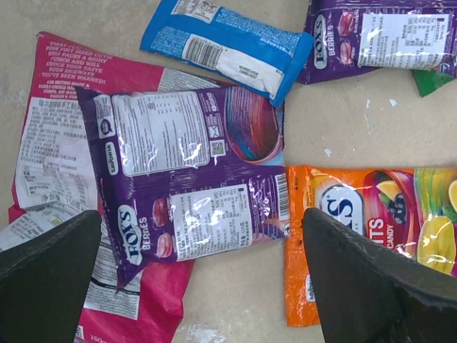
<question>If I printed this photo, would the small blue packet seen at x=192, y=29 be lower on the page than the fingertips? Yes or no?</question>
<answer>No</answer>
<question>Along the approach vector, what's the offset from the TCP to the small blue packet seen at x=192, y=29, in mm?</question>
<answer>193mm</answer>
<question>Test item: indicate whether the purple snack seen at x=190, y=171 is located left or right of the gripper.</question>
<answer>Left</answer>
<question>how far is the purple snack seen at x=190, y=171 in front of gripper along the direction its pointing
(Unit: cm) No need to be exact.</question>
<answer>9cm</answer>
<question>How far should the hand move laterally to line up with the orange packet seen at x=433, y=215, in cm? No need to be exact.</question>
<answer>Right 18cm</answer>
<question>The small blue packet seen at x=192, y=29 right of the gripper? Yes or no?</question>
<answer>No</answer>
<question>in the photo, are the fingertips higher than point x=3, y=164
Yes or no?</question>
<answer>No</answer>
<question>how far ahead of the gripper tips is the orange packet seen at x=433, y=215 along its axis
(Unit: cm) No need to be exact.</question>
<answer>8cm</answer>
